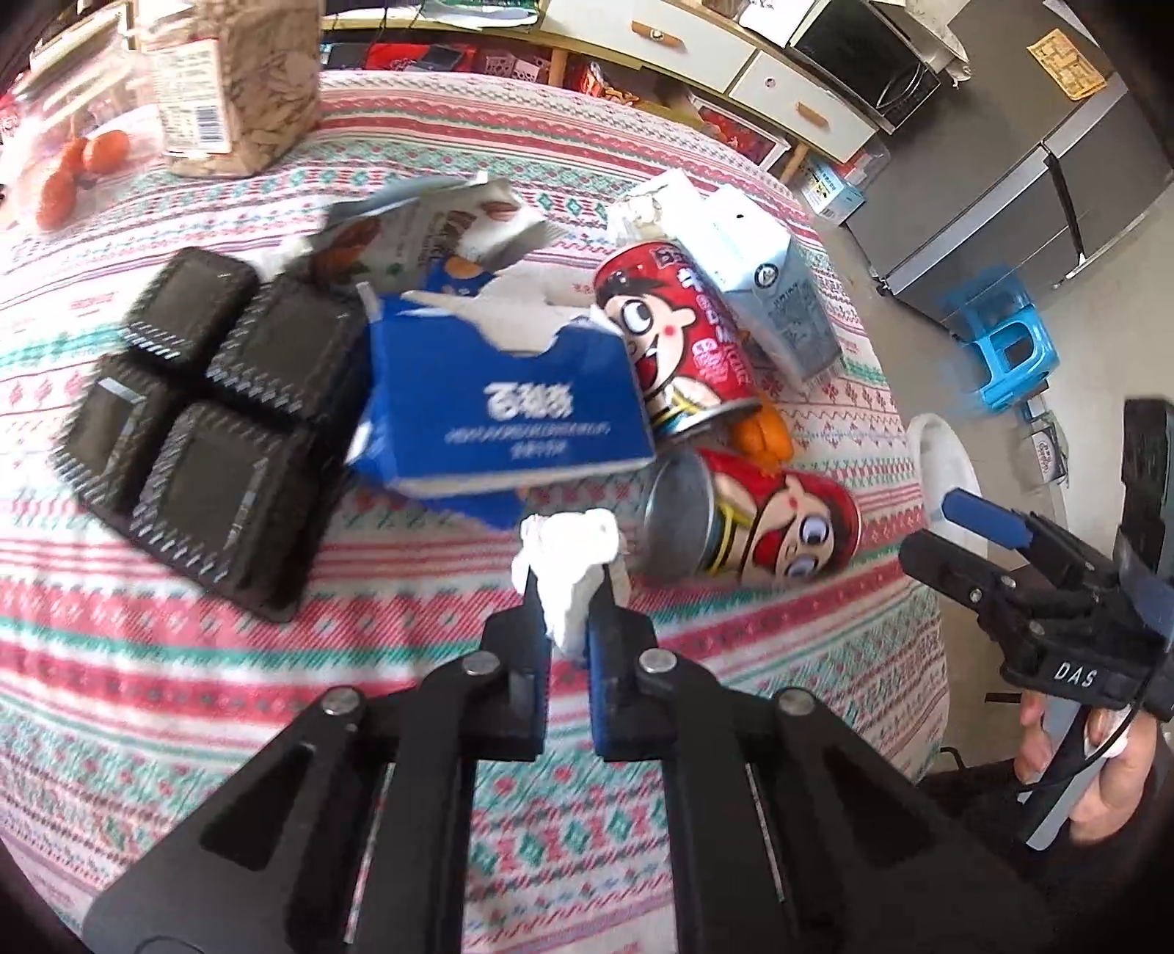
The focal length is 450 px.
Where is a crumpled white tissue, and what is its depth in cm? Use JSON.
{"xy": [569, 544], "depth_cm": 10.9}
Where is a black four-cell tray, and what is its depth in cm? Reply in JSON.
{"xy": [199, 425], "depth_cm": 9.8}
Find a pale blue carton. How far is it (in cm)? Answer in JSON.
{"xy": [779, 292], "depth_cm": 15.0}
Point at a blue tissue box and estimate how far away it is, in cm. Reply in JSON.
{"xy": [505, 410], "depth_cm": 12.4}
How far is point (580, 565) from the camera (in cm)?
10.5
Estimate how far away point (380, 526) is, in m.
0.144
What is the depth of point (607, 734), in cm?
6.5
